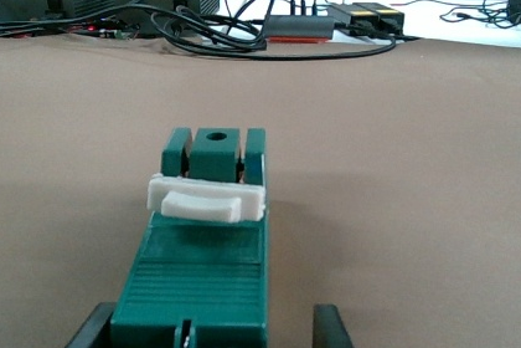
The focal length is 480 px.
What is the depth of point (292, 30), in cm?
64.1
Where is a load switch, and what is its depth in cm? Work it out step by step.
Position in the image: (196, 274)
Endpoints: (133, 263), (268, 263)
Size in the image = 268 - 133 = 135 px
Real size ~ 4.3 cm
Distance from the camera = focal length * real size / size in the image = 480 * 4.3 / 135 = 15.3 cm
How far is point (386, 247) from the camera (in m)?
0.210
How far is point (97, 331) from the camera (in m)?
0.137
